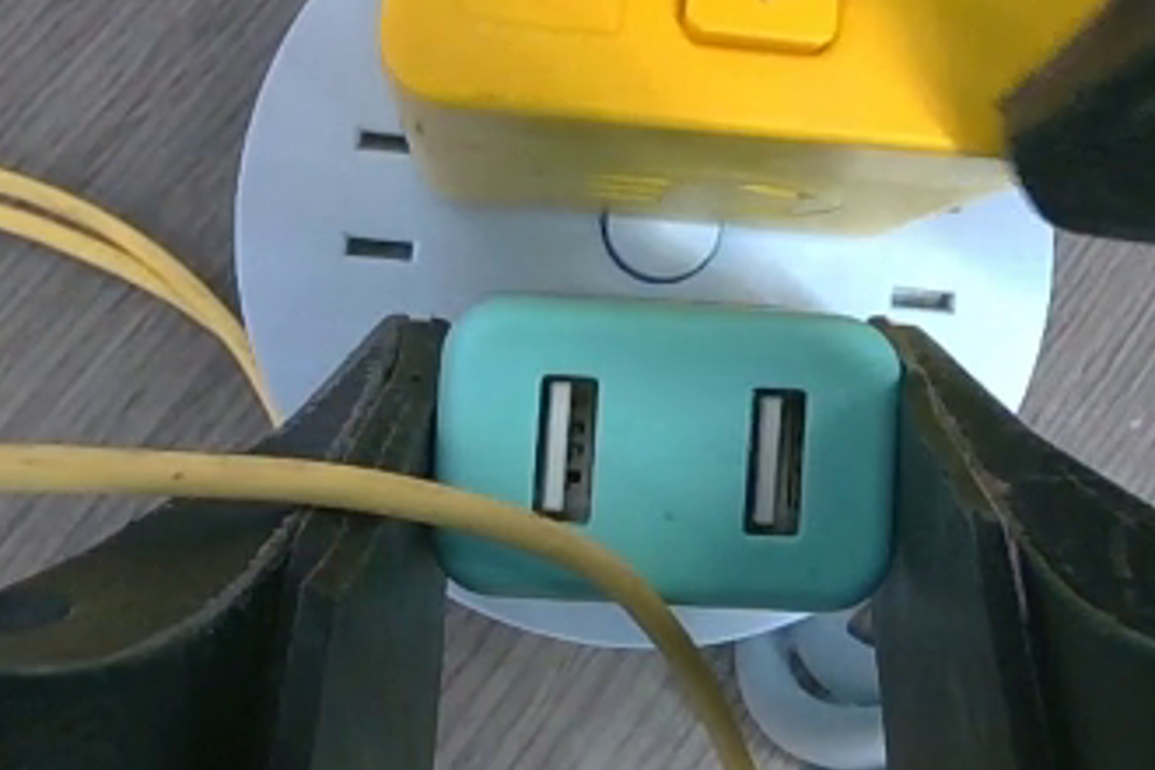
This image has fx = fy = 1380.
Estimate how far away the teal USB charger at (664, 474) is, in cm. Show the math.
Physical size ~ 2.4 cm
Edge pixels: (658, 588), (673, 305)
Size in pixels = sqrt((673 - 658)**2 + (588 - 305)**2) = 283 px
Distance from the camera = focal length * physical size / size in pixels = 1380 * 2.4 / 283 = 11.7 cm
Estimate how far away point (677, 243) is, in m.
0.161
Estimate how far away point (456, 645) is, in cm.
18.7
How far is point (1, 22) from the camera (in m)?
0.180
